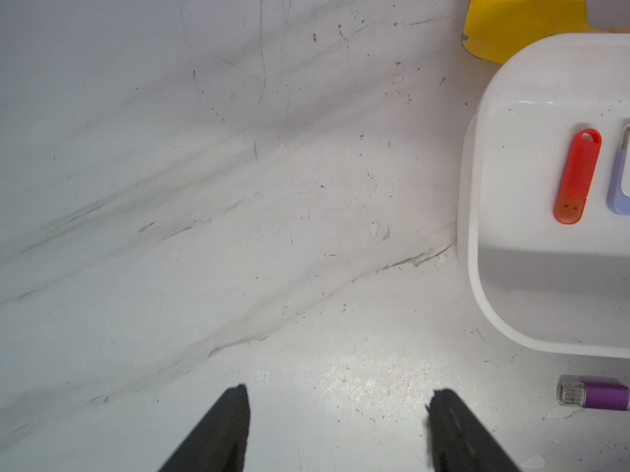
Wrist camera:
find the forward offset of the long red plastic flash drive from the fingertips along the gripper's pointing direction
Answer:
about 160 millimetres
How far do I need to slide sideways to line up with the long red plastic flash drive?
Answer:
right: 167 millimetres
